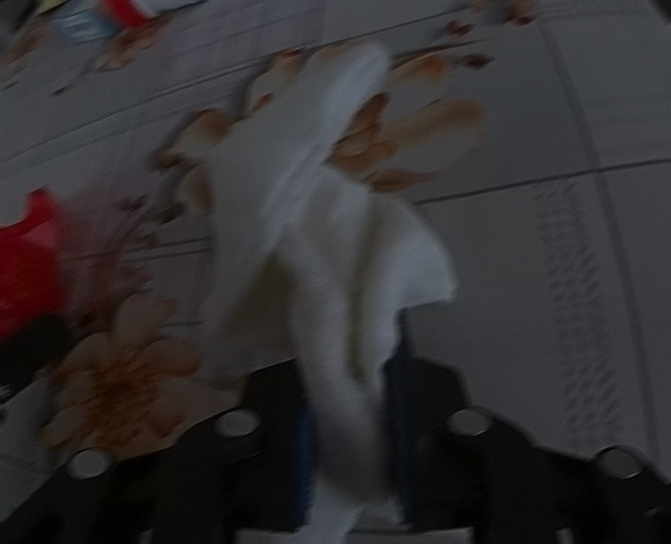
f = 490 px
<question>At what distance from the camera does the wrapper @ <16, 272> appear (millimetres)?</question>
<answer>~161 mm</answer>
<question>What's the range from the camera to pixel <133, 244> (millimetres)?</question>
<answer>~192 mm</answer>
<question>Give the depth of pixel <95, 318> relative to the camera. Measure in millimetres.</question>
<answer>~182 mm</answer>
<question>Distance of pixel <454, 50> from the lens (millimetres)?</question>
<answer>~172 mm</answer>
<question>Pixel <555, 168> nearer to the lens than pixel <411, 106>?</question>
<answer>Yes</answer>
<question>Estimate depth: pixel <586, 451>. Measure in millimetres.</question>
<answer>~99 mm</answer>
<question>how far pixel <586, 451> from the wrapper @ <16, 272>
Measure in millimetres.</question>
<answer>~196 mm</answer>
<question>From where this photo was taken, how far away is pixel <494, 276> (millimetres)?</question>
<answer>~127 mm</answer>
